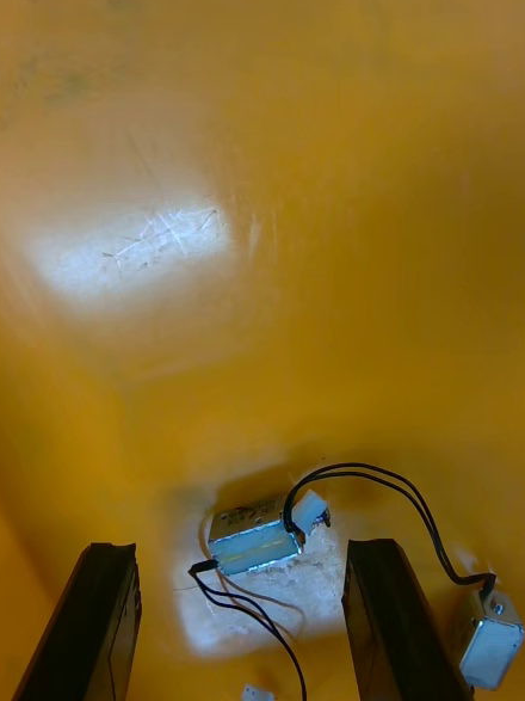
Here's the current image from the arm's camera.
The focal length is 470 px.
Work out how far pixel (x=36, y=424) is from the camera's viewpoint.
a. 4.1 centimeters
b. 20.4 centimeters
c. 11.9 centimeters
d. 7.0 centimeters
c.
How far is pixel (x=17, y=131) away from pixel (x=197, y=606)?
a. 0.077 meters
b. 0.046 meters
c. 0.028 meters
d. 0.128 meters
d.
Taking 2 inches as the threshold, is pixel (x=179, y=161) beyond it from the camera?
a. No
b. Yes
b.
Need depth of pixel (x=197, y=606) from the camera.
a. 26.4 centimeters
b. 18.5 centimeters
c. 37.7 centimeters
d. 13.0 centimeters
d.
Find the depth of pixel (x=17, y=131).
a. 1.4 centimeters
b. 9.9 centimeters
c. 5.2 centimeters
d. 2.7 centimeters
b.
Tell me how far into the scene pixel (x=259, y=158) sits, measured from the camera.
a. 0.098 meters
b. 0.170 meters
a.
